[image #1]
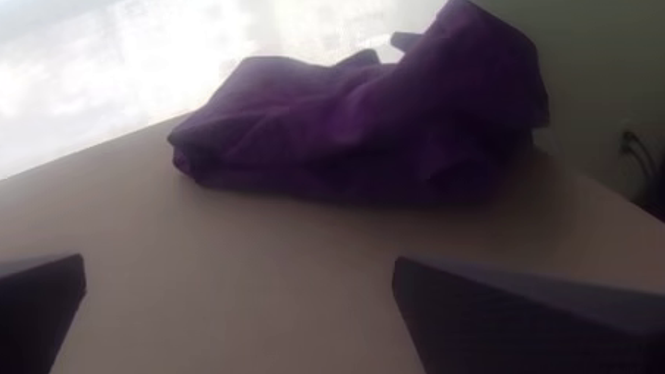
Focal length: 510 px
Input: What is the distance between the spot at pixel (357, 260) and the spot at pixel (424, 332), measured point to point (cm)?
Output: 19.2cm
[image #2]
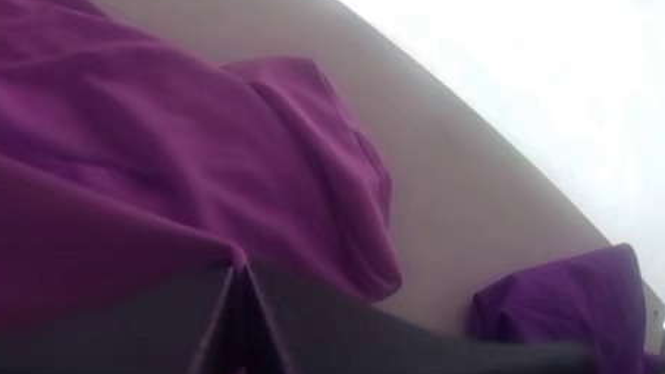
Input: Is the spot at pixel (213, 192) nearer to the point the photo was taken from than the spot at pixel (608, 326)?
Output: yep
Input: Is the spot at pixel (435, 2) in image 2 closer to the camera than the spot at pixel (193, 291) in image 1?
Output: nope
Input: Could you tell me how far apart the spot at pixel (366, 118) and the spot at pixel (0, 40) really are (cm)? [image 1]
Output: 57.9cm
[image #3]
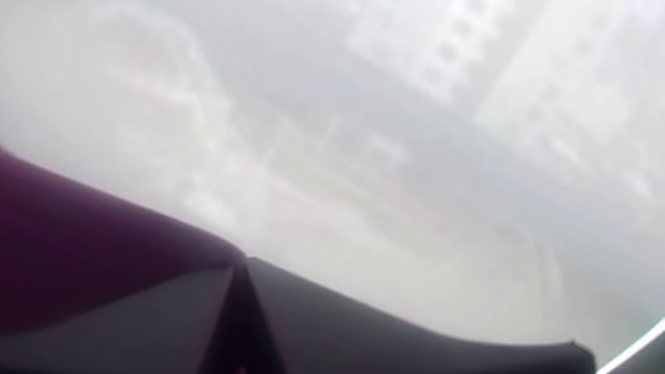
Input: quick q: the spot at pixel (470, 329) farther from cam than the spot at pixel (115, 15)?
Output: yep
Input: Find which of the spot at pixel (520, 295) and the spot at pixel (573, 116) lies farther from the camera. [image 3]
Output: the spot at pixel (520, 295)
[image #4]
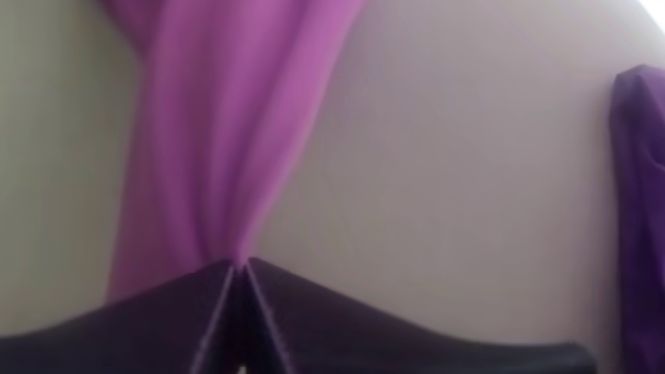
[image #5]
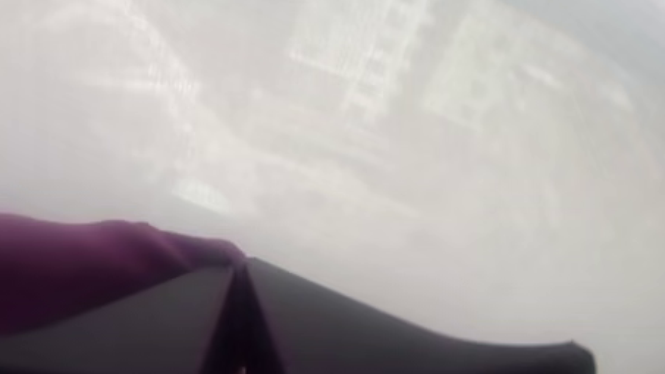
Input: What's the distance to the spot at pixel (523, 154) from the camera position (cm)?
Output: 36.4cm
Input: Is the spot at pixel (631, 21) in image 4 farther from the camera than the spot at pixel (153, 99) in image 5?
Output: yep
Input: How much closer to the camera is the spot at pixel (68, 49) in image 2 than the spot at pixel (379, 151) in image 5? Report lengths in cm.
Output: 12.9cm
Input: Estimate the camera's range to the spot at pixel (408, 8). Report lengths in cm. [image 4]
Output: 35.8cm
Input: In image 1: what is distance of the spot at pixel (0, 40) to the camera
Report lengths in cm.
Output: 57.3cm
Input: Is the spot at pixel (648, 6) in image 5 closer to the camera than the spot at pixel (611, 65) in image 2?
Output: yep
